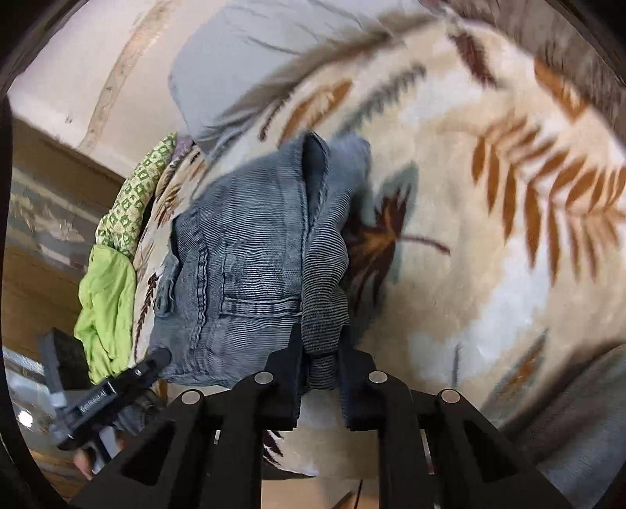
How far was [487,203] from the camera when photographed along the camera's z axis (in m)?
0.12

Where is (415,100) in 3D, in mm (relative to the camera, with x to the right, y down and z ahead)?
(102, -174, 193)

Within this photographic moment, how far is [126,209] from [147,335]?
0.51 meters

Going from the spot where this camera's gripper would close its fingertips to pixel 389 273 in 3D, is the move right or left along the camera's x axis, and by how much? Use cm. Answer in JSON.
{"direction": "right", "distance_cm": 4.5}

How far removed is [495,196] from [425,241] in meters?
0.06

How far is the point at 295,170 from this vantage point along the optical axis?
0.17m

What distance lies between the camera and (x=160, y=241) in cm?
49.2

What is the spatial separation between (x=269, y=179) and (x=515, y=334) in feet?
0.64

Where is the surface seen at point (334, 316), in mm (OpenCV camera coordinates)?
(7, 23, 109)

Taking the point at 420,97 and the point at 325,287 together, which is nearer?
the point at 325,287

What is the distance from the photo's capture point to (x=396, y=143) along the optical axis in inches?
7.33

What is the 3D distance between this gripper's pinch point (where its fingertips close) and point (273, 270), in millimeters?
55

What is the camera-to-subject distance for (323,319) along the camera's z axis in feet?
0.35

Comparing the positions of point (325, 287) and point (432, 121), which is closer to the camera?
point (325, 287)

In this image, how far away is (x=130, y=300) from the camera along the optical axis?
47.9 centimetres

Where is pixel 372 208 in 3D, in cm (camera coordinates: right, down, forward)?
(4.2, -4.4, 17.7)

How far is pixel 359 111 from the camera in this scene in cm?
24.2

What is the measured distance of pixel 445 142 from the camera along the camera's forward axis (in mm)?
152

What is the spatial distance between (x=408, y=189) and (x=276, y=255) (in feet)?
0.35

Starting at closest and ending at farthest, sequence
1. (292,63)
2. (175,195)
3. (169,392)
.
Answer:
(169,392) → (292,63) → (175,195)

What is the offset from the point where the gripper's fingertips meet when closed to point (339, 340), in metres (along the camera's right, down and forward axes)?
(0.008, -0.004, -0.027)

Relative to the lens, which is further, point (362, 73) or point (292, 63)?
point (292, 63)

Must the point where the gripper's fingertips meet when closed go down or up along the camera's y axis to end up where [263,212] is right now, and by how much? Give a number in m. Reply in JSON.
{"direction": "up", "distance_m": 0.076}

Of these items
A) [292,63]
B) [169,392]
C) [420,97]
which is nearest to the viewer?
[420,97]

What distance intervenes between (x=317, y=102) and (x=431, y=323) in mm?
348

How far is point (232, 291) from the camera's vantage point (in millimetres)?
165

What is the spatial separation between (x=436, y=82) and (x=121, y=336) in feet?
2.51
